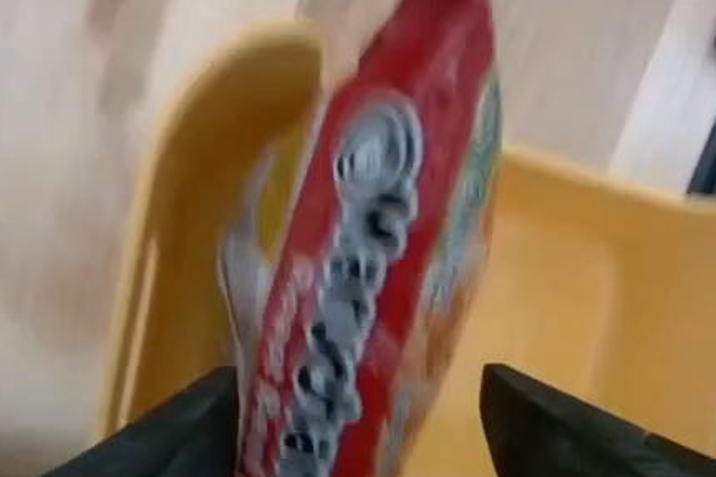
how far ahead along the gripper direction is the yellow bin at column 638, row 277
Approximately 9.9cm.
How far laterally do the gripper fingers have to travel to be aligned with the yellow bin at column 638, row 277?
Roughly 11.6cm to the right.
my fingertips and the red noodle packet at column 355, row 308: how far apart?
Around 3.8cm, I'd say.
